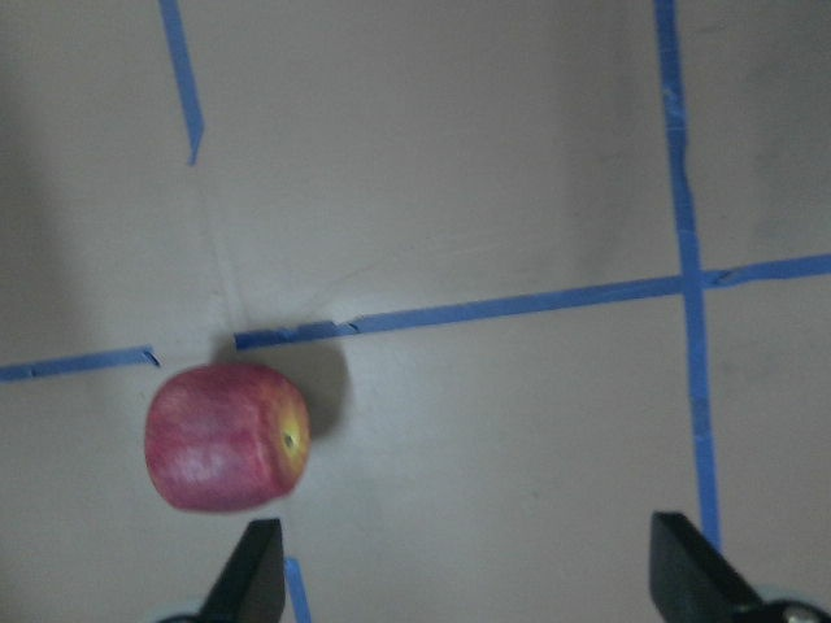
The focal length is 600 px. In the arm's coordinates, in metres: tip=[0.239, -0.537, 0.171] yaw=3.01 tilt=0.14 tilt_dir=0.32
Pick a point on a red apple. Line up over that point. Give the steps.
Red apple: pixel (226, 434)
Spot straight below the gripper: (481, 369)
Error right in the picture ≈ -0.118 m
Error up in the picture ≈ -0.016 m
Picture right, in the arm's axes = (cos(yaw), sin(yaw)) = (cos(3.01), sin(3.01)) = (-0.991, 0.131)
Picture up, in the arm's axes = (-sin(yaw), cos(yaw)) = (-0.131, -0.991)
Move = error right * picture right + error up * picture up = -0.118 * (-0.991, 0.131) + (-0.016) * (-0.131, -0.991) = (0.119, 0.000) m
Goal = tip + move = (0.239, -0.537) + (0.119, 0.000) = (0.358, -0.537) m
Distance to move = sqrt(0.119^2 + 0.000^2) = 0.119 m
Already lined up (within 0.02 m)? 0.119 >= 0.02, so no
